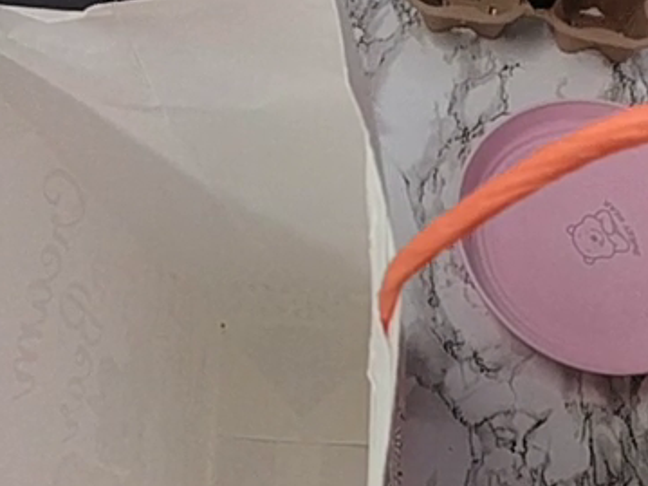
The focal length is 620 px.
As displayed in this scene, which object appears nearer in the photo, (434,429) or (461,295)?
(434,429)

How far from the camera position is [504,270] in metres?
0.378

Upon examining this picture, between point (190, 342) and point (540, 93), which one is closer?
point (190, 342)

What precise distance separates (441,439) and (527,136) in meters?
0.215

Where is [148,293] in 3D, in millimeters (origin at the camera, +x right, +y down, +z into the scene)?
(-76, 21, 264)

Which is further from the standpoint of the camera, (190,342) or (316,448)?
(316,448)

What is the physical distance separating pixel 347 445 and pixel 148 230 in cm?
16.2

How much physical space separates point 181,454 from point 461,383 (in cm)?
16.7

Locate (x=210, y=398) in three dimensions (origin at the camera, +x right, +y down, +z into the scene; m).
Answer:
(-0.061, 0.082, 0.322)

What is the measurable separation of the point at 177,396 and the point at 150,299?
52 mm

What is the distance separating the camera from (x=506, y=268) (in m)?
0.379

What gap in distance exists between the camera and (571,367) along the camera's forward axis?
351 mm

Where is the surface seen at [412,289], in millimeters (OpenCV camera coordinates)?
(55, 29, 385)

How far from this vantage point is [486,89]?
0.454 meters

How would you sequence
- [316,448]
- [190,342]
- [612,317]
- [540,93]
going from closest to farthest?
1. [190,342]
2. [316,448]
3. [612,317]
4. [540,93]

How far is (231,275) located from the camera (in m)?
0.287

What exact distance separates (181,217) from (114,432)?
9.0 centimetres

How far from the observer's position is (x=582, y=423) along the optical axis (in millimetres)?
334

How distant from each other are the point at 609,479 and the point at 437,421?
0.109 meters

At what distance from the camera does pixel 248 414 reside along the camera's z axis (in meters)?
0.334

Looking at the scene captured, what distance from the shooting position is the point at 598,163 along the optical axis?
0.405 metres

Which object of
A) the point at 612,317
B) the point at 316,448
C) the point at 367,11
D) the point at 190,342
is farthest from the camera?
the point at 367,11

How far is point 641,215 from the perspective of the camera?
38.5cm
